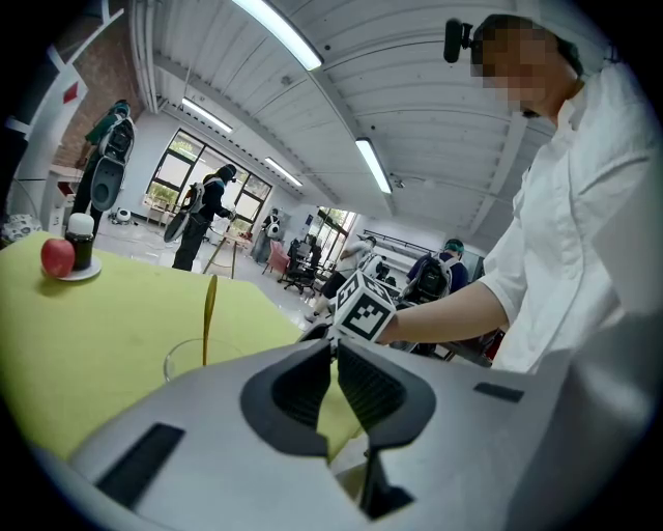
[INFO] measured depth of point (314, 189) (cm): 409.6
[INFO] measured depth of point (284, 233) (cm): 448.7
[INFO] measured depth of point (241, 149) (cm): 335.2
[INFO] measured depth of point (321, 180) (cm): 379.8
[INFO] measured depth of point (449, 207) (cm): 249.7
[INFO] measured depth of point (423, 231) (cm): 356.9
